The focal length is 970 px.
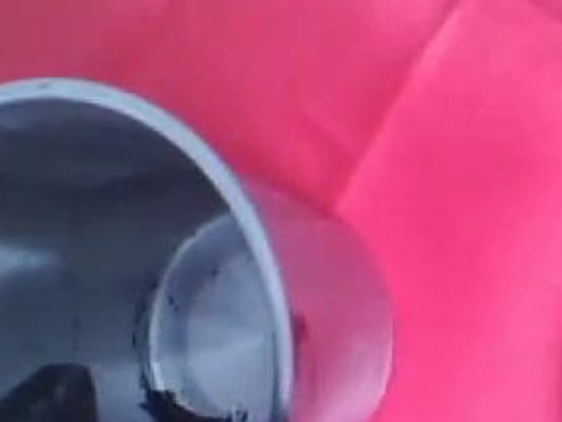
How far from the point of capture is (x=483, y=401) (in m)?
0.19

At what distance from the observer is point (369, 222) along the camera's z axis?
0.20 meters

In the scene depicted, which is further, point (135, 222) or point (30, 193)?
point (135, 222)

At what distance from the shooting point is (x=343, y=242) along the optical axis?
0.18 meters

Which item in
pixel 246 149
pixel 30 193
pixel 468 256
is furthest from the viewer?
pixel 246 149

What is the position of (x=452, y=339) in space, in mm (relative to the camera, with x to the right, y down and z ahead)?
(33, 25, 190)

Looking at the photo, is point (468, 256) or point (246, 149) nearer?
point (468, 256)

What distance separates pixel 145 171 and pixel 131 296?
0.04 m

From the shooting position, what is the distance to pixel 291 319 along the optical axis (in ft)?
0.40

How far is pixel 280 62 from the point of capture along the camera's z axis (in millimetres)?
208

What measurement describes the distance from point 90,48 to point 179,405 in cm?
8.3

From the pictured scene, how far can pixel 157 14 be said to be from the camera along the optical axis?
8.72 inches

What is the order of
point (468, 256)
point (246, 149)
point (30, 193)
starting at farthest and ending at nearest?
point (246, 149) → point (468, 256) → point (30, 193)

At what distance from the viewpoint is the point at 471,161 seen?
0.623 ft

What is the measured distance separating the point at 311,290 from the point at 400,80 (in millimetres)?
74

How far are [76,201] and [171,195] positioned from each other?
0.90 inches

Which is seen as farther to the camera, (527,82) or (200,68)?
(200,68)

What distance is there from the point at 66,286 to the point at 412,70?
80 millimetres

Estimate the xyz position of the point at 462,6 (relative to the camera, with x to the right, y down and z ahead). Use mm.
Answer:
(36, -41, 193)

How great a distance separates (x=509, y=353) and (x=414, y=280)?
0.076ft

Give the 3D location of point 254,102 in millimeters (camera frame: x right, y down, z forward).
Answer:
(-6, -24, 210)

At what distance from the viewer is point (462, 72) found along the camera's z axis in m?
0.19

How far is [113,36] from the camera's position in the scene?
226 mm
